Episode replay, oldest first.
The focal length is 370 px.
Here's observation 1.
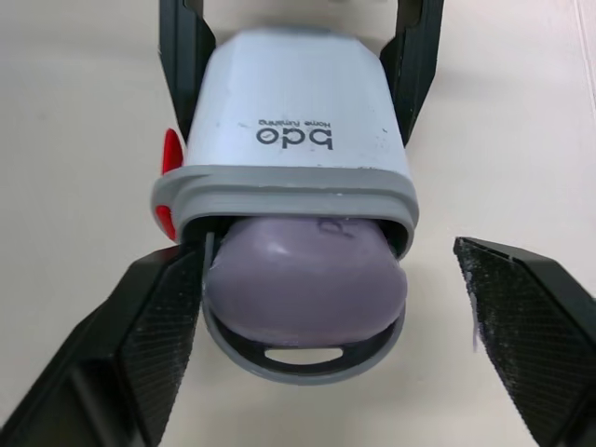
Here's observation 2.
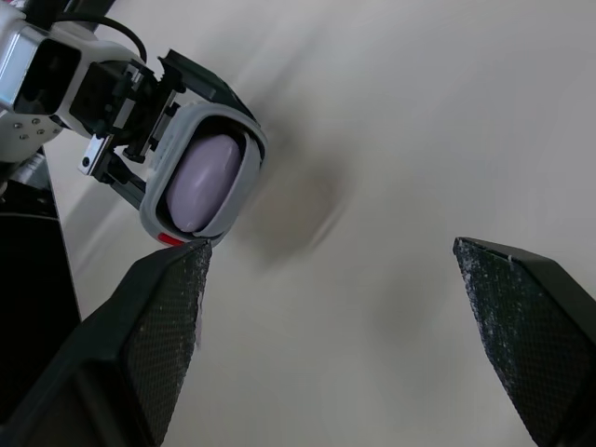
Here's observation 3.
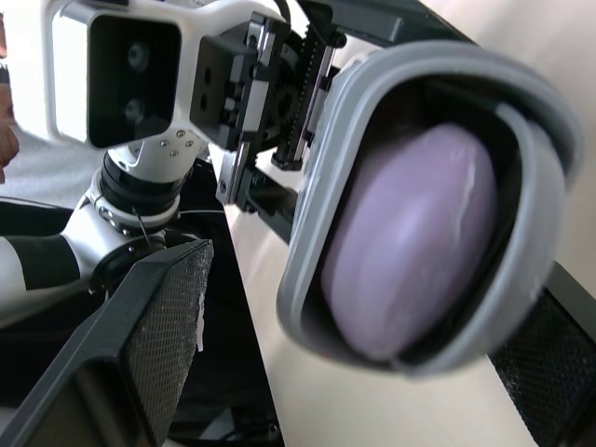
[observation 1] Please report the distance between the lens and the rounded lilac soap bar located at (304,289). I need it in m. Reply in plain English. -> The distance from the camera to the rounded lilac soap bar located at (304,289) is 0.084 m.
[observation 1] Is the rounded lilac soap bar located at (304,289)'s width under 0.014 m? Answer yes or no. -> no
